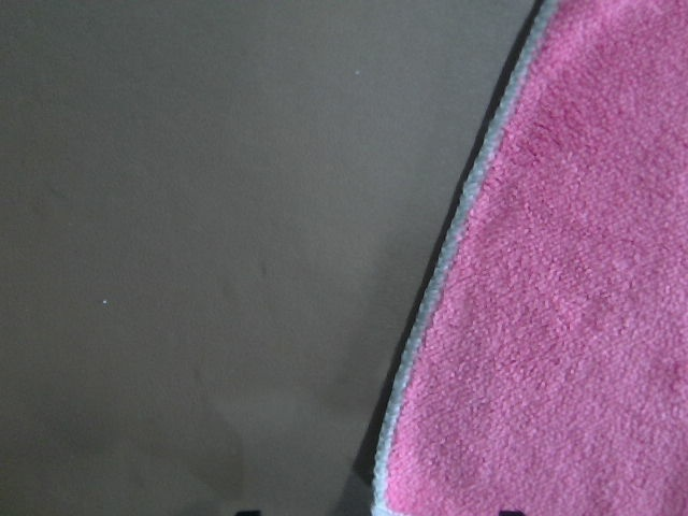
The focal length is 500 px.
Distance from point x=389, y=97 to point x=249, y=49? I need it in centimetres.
4.8

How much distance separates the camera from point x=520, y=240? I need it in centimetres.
17.3

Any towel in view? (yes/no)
Yes.

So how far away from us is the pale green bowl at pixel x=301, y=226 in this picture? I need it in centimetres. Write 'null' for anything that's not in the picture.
null

